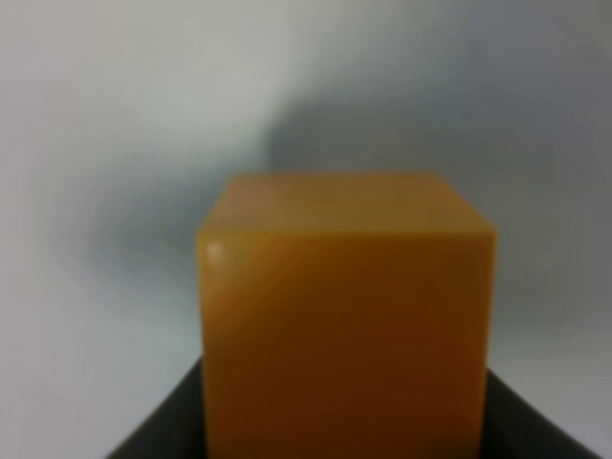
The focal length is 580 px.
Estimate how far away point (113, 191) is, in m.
0.138
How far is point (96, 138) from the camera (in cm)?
13.4
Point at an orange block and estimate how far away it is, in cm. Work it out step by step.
Position in the image: (345, 284)
Endpoints: (202, 316), (489, 316)
Apparent size = 489 - 202 = 287 px
True size ≈ 4.3 cm
Depth = focal length · true size / apparent size = 580 · 4.3 / 287 = 8.7 cm
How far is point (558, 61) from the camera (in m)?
0.120
